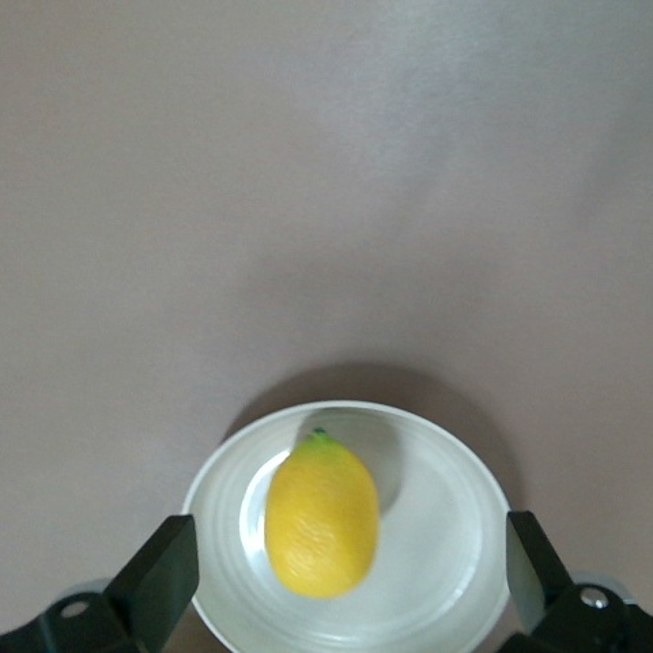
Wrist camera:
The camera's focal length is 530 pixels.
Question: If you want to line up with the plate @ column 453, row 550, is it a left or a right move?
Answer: Looks like right.

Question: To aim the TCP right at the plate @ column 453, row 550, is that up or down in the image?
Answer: That's a move down.

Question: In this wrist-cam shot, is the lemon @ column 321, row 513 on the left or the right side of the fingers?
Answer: Left.

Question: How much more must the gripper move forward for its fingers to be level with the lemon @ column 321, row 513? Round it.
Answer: Still 4 in.

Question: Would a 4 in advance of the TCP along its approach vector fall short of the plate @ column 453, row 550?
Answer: yes

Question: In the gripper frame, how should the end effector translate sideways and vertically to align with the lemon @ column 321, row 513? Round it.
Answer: Move 1 in to the left and 2 in down.

